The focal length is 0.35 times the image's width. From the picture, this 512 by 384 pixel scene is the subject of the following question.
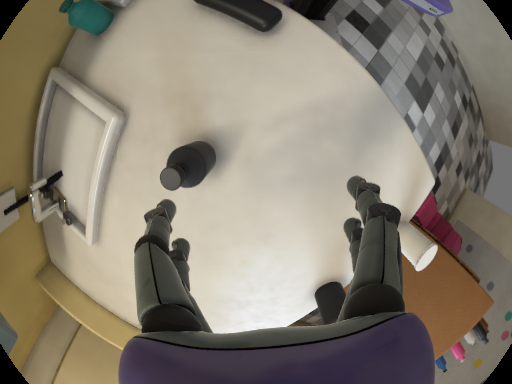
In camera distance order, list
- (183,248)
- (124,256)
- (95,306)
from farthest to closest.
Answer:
(95,306) > (124,256) > (183,248)

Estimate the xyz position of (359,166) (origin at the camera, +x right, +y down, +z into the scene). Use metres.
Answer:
(0.208, -0.051, 0.317)

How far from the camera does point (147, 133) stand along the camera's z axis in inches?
11.09

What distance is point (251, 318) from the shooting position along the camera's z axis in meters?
0.498

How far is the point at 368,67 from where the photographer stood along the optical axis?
916 millimetres

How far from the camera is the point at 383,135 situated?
0.293 m

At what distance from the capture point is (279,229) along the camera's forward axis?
36.3 centimetres

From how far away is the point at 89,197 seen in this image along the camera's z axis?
0.941ft

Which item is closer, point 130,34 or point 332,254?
point 130,34

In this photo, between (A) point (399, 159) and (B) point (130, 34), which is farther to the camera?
(A) point (399, 159)

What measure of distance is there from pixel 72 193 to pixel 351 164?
69.8cm

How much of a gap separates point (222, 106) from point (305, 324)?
2782mm

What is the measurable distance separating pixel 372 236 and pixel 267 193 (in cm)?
27.7

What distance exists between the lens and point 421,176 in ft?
1.076

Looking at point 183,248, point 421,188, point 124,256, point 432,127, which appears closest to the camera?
point 183,248

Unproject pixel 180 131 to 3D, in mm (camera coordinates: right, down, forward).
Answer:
(-133, -107, 285)

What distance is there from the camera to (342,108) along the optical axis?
27.6 cm

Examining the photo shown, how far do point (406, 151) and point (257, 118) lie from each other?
348mm

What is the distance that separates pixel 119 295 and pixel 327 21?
166.2 centimetres

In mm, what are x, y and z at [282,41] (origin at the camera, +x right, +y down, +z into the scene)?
(46, -259, 230)

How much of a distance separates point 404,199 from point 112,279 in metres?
0.943

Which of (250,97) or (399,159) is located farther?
(399,159)

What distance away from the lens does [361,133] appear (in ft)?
0.960
